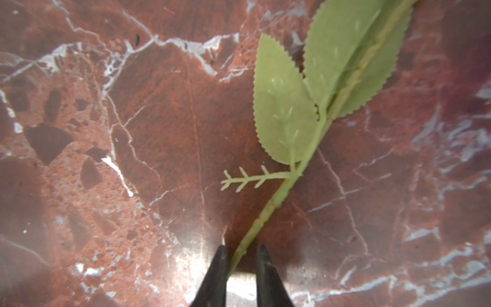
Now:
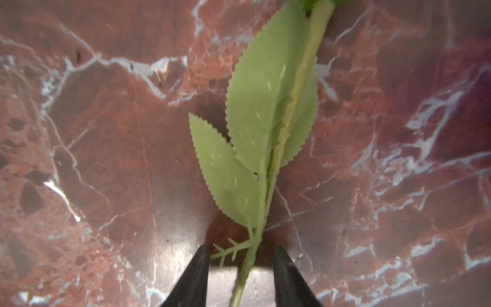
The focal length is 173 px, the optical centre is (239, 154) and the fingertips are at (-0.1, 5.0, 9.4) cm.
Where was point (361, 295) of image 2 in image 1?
[424, 284]
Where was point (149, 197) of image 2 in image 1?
[198, 173]
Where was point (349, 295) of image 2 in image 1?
[410, 284]
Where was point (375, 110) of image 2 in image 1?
[439, 79]
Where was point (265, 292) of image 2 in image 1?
[315, 275]
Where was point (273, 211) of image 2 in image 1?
[324, 187]
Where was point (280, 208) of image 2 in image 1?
[332, 186]
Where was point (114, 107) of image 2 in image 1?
[168, 85]
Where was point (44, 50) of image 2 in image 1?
[107, 35]
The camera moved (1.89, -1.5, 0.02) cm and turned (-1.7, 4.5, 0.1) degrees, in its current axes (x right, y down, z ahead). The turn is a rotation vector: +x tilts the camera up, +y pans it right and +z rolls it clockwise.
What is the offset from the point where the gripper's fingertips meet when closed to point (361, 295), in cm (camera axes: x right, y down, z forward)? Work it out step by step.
Match in image 1: (424, 284)
Lens distortion: small
Corrected for the turn = (424, 284) rotated by (1.7, -4.5, -0.1) degrees = (394, 267)
Disparity in x = 394 - 361 = 33 px
Pixels from centre = 394 - 239 = 155 px
Depth = (focal length * move right - pixels from centre * move ahead) / disparity = (173 * 1.89 - 155 * 0.02) / 33 = (326.97 - 3.1) / 33 = 323.87 / 33 = 9.8 cm
Right of the camera ≈ 7.0 cm
Down from the camera ≈ 7.5 cm
Offset = (right, down, depth) - fingertips = (7.0, 7.5, 9.8) - (-0.1, 5.0, 9.4) = (7.1, 2.5, 0.4) cm
Is that point where the fingertips would close? no
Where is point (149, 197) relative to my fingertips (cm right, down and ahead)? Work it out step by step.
Match in image 1: (198, 173)
Lens distortion: small
Corrected for the turn = (198, 173) rotated by (1.7, -4.5, -0.1) degrees = (184, 168)
Disparity in x = 184 - 149 = 35 px
Pixels from centre = 184 - 239 = -55 px
Depth = (focal length * move right - pixels from centre * move ahead) / disparity = (173 * 1.89 - (-55) * 0.02) / 35 = (326.97 - (-1.1)) / 35 = 328.07 / 35 = 9.4 cm
Right of the camera = (x - centre x) * depth / focal length = (149 - 239) * 9.4 / 173 = -4.9 cm
Down from the camera = (y - centre y) * depth / focal length = (197 - 154) * 9.4 / 173 = 2.3 cm
Offset = (right, down, depth) - fingertips = (-4.9, 2.3, 9.4) - (-0.1, 5.0, 9.4) = (-4.8, -2.7, 0.0) cm
Is that point where the fingertips would close? no
